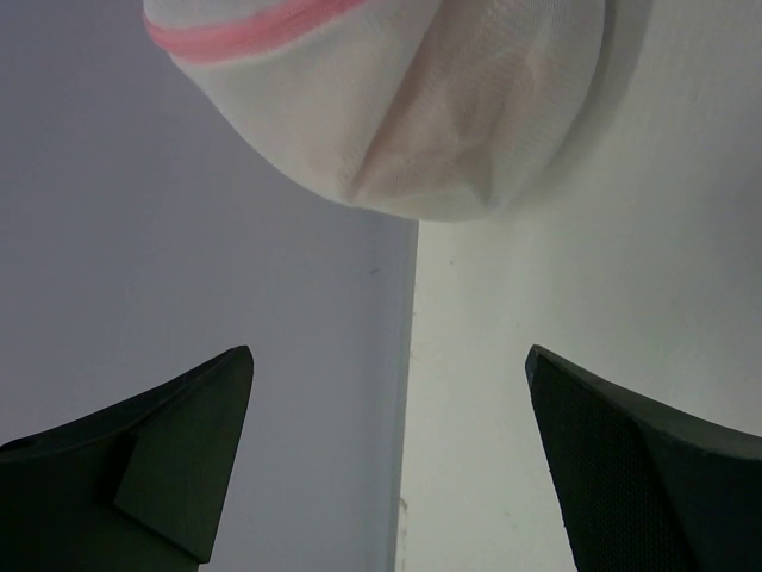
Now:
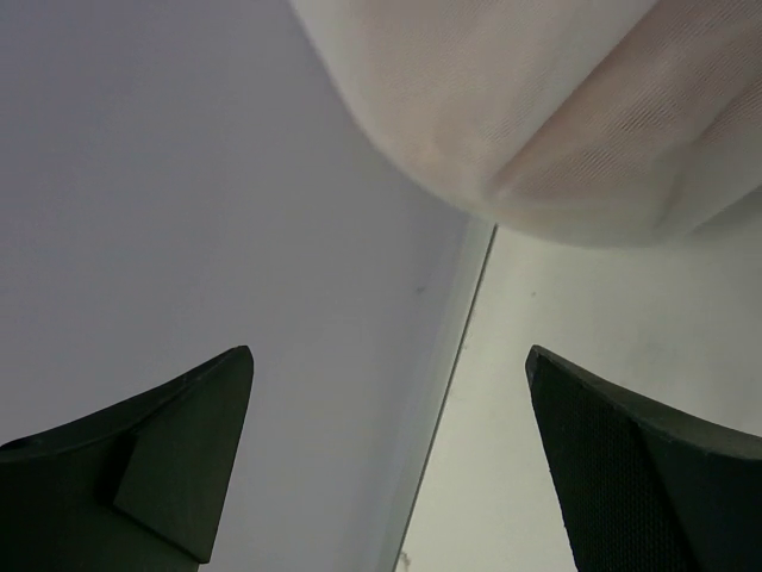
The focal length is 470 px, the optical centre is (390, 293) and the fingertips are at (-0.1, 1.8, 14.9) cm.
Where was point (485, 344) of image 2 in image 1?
[429, 311]
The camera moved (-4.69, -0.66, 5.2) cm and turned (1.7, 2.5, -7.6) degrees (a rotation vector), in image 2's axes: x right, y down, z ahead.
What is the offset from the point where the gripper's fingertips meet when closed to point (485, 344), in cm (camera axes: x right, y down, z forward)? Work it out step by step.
Match in image 1: (429, 311)
Lens distortion: small
Corrected for the turn = (429, 311) rotated by (-1.7, -2.5, 7.6) degrees = (405, 329)
Parallax in x = 405 − 485 = -80 px
Pixels from centre = 405 − 390 = 15 px
Depth = (focal length × move right − pixels from centre × move ahead) ÷ parallax = (470 × (-4.69) − 15 × 5.2) ÷ (-80) = (-2204.3 − 78) ÷ (-80) = -2282.3 ÷ (-80) = 28.5 cm
Right of the camera = (x − centre x) × depth ÷ focal length = (485 − 390) × 28.5 ÷ 470 = 5.8 cm
Down from the camera = (y − centre y) × depth ÷ focal length = (344 − 293) × 28.5 ÷ 470 = 3.1 cm
From the fingertips = (right, down, depth) − fingertips = (5.8, 3.1, 28.5) − (-0.1, 1.8, 14.9) = (5.9, 1.3, 13.6) cm
Would closing now pinch that exact spot? no
